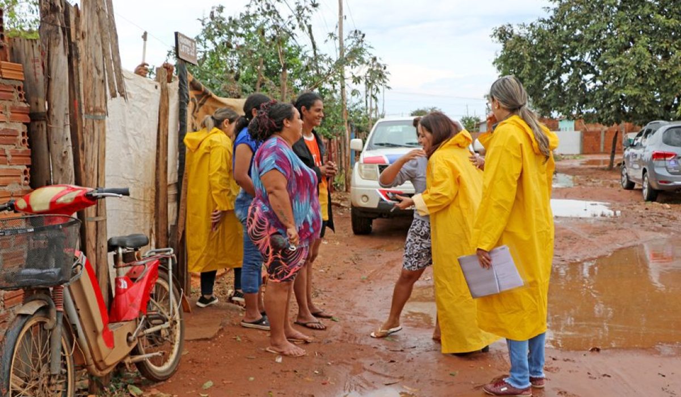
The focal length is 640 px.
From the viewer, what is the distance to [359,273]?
26.3 feet

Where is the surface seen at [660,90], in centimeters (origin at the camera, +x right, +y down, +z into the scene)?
(1060, -358, 2109)

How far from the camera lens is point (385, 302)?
658 cm

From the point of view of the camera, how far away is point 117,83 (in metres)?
4.07

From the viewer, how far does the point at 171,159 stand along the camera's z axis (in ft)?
19.4

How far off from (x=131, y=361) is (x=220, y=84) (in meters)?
7.55

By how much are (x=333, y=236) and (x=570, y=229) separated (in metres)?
3.96

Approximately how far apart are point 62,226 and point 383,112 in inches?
1393

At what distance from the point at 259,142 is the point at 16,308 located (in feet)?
7.21

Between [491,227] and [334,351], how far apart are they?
1.79 m

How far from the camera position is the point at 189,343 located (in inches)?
195

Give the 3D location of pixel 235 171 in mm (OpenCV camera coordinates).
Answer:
(-862, -222, 5246)

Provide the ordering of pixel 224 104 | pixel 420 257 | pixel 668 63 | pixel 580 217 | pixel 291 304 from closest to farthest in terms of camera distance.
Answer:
pixel 420 257 → pixel 291 304 → pixel 224 104 → pixel 580 217 → pixel 668 63

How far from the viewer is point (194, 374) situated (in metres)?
4.36

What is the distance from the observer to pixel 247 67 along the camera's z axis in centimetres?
1153

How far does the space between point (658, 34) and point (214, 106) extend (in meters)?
18.9

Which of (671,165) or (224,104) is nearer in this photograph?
(224,104)

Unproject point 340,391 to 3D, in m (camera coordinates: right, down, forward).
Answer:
(0.00, 1.26, 4.17)

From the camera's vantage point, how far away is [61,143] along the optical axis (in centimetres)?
370

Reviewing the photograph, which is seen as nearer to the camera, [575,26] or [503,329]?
[503,329]

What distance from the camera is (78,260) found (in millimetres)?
3371

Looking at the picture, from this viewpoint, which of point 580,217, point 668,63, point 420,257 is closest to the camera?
point 420,257

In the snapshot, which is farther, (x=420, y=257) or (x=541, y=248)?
(x=420, y=257)
